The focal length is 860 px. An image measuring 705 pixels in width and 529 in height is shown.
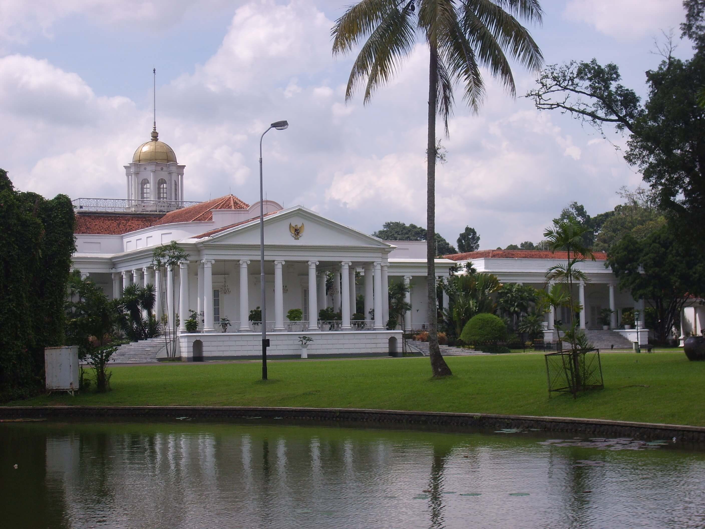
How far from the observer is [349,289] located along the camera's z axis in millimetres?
53562

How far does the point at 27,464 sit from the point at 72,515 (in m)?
4.32

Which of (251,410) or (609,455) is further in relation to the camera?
(251,410)

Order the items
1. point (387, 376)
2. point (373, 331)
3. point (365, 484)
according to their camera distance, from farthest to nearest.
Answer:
point (373, 331) > point (387, 376) > point (365, 484)

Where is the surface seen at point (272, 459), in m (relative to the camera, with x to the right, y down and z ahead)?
(-1.26, 3.07, 13.52)

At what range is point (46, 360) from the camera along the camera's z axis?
24266 mm

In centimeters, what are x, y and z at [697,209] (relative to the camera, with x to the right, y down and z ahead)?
(1064, -170, 2644)

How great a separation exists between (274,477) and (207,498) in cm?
153

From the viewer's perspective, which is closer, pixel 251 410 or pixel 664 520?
pixel 664 520

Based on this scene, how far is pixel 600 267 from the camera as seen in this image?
210ft

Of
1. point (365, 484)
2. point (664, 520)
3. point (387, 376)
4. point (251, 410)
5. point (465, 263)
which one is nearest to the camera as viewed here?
point (664, 520)

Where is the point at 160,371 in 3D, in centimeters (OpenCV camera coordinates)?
(-724, 404, 3234)

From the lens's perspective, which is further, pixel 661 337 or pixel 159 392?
pixel 661 337

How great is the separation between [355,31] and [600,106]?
30.6 ft

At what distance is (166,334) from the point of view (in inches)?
1864

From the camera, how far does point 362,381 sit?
2444 cm

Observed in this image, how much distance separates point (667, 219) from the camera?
28.6 meters

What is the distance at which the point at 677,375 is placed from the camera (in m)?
21.1

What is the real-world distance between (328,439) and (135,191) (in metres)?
55.9

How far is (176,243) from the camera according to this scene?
150 ft

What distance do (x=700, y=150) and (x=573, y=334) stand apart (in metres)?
9.53

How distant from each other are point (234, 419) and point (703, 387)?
10.6 meters

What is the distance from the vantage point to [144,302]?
48.4 m
